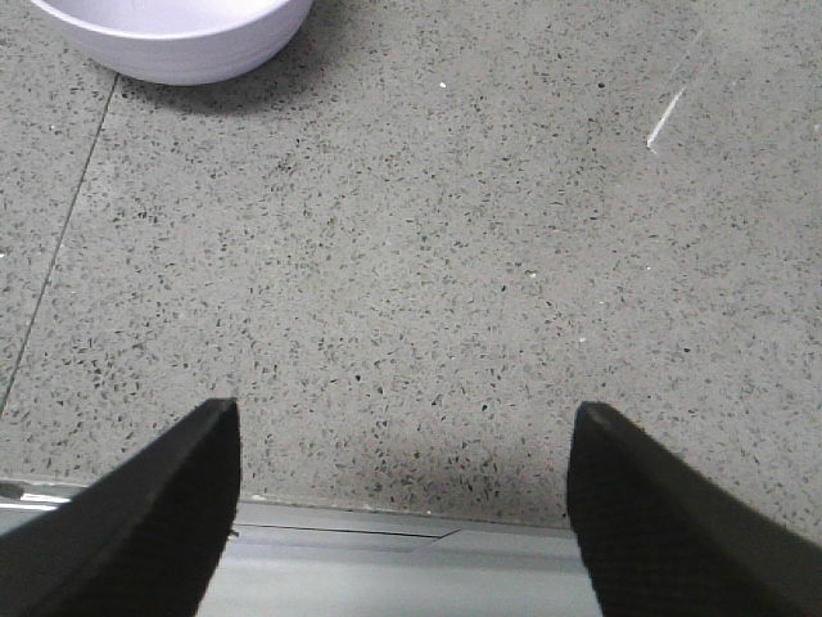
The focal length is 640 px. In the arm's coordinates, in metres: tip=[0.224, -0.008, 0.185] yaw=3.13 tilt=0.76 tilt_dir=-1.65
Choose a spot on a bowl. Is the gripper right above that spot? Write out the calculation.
Bowl: pixel (161, 41)
Spot straight below the gripper: (379, 497)
Error right in the image ~ -0.090 m
Error up in the image ~ 0.162 m
Image right, in the arm's axes = (cos(yaw), sin(yaw)) = (cos(3.13), sin(3.13)) = (-1.000, 0.012)
Image up, in the arm's axes = (-sin(yaw), cos(yaw)) = (-0.012, -1.000)
Move = error right * image right + error up * image up = -0.090 * (-1.000, 0.012) + 0.162 * (-0.012, -1.000) = (0.088, -0.163) m
Target = tip + move = (0.224, -0.008) + (0.088, -0.163) = (0.312, -0.171) m
Distance to move = sqrt(0.088**2 + (-0.163)**2) = 0.185 m
Lined up (within 0.02 m)? 0.185 >= 0.02, so no
